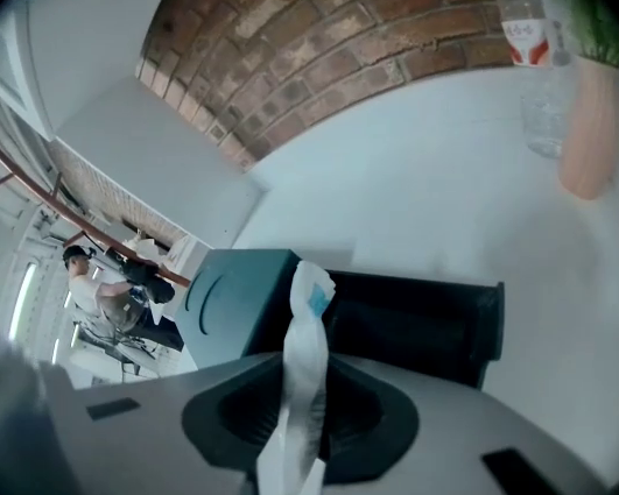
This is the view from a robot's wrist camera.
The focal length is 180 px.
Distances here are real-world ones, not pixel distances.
The estimated distance from the spot at pixel 220,217 to the spot at pixel 301,412 is 441 mm.
As for the spot at pixel 343,249 and the spot at pixel 220,217, the farther away is the spot at pixel 220,217.
From where the picture was taken, the spot at pixel 243,280 is about 182 mm away.
By my estimate, the spot at pixel 301,412 is 74 mm from the camera.
